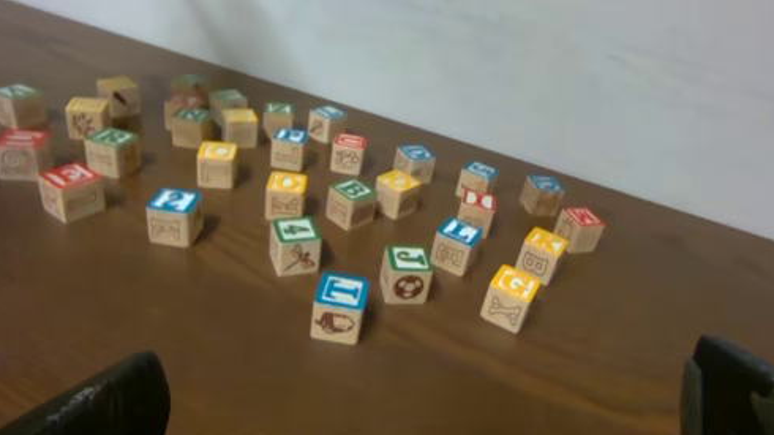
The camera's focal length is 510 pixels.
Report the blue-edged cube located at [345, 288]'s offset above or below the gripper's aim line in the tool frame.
11.0 centimetres down

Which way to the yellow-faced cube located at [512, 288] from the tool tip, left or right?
right

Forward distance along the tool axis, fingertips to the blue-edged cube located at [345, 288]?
19.9 centimetres

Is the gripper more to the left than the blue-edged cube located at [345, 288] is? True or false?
false

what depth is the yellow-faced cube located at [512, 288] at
35.8 centimetres

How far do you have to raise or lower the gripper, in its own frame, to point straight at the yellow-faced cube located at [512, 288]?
13.0 centimetres down

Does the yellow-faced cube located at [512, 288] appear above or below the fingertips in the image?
above

